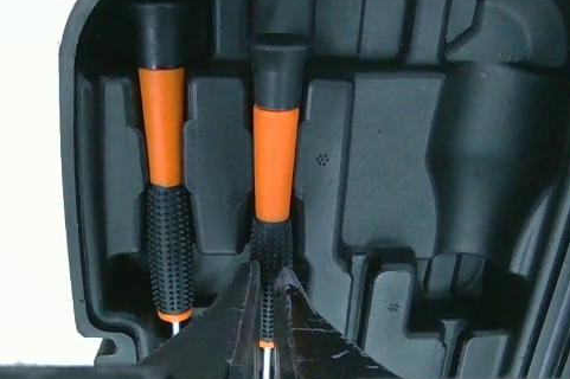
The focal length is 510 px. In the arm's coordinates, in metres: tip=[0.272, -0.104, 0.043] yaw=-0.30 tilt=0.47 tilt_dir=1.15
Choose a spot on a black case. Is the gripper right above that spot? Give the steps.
Black case: at (525, 190)
Where the gripper would land: (263, 280)
Offset right in the image ≈ 0.084 m
Offset up in the image ≈ 0.020 m
Image right, in the arm's axes = (cos(yaw), sin(yaw)) = (cos(-0.30), sin(-0.30)) = (0.955, -0.296)
Image up, in the arm's axes = (-sin(yaw), cos(yaw)) = (0.296, 0.955)
Move = offset right · image right + offset up · image up = 0.084 · (0.955, -0.296) + 0.020 · (0.296, 0.955) = (0.086, -0.006) m
New position = tip + move = (0.272, -0.104) + (0.086, -0.006) = (0.358, -0.110) m
Distance to move = √(0.086² + (-0.006)²) = 0.086 m
Lined up (within 0.02 m)? 0.086 ≥ 0.02, so no
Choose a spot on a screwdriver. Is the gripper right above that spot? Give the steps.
Screwdriver: at (159, 15)
Where the gripper would land: (263, 280)
Offset right in the image ≈ -0.026 m
Offset up in the image ≈ 0.071 m
Image right, in the arm's axes = (cos(yaw), sin(yaw)) = (cos(-0.30), sin(-0.30)) = (0.955, -0.296)
Image up, in the arm's axes = (-sin(yaw), cos(yaw)) = (0.296, 0.955)
Move = offset right · image right + offset up · image up = -0.026 · (0.955, -0.296) + 0.071 · (0.296, 0.955) = (-0.004, 0.076) m
New position = tip + move = (0.272, -0.104) + (-0.004, 0.076) = (0.268, -0.028) m
Distance to move = √((-0.004)² + 0.076²) = 0.076 m
Lined up (within 0.02 m)? 0.076 ≥ 0.02, so no
